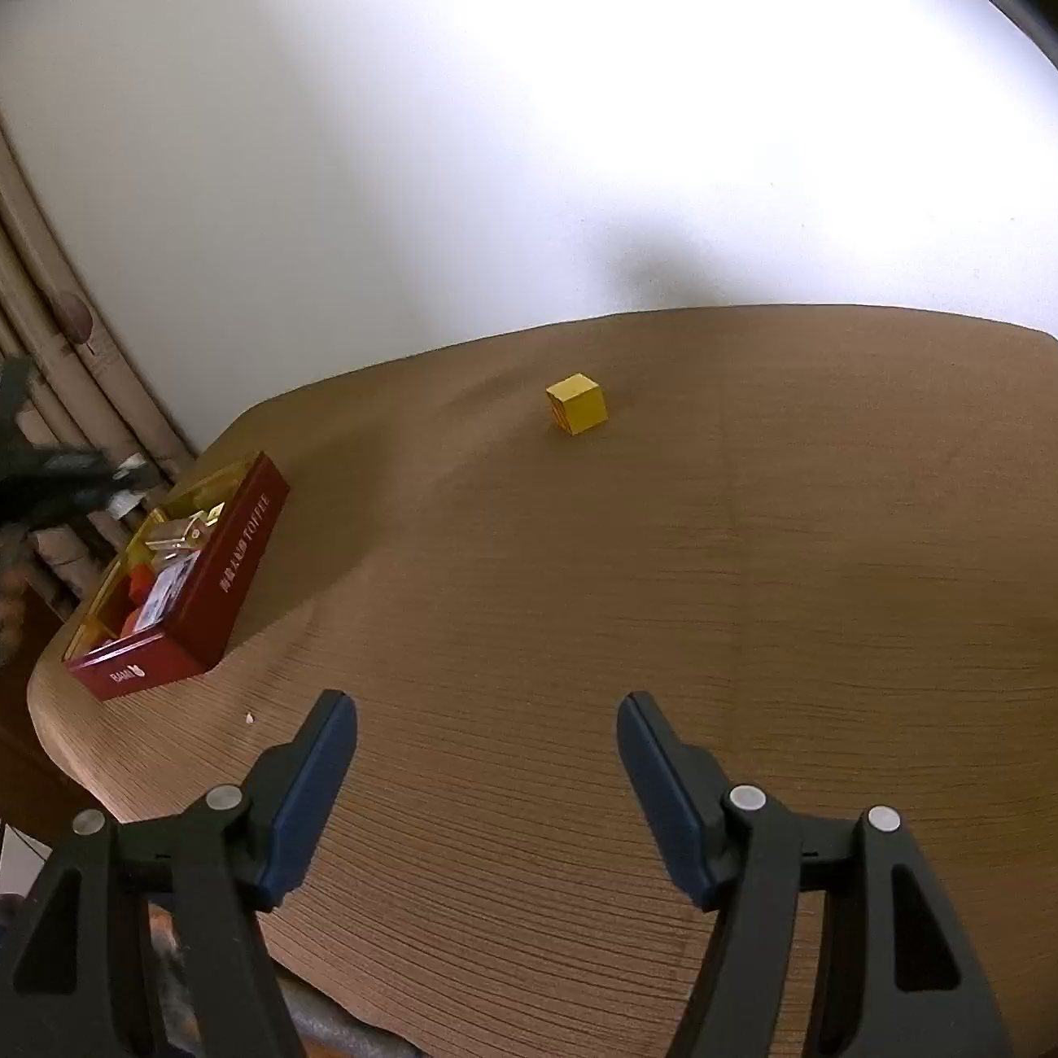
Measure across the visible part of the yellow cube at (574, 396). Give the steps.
Physical size ~ 4.3 cm
Edge pixels: (565, 378), (590, 430)
Apparent size = sqrt((590 - 565)**2 + (430 - 378)**2) = 58 px
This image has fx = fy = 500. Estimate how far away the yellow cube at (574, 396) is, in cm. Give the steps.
Depth = focal length * physical size / apparent size = 500 * 4.3 / 58 = 37.1 cm
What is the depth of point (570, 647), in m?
0.240
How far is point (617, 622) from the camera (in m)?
0.240
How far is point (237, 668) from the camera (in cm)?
31.3
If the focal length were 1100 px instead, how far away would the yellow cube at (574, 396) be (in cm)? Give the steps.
Depth = focal length * physical size / apparent size = 1100 * 4.3 / 58 = 81.6 cm
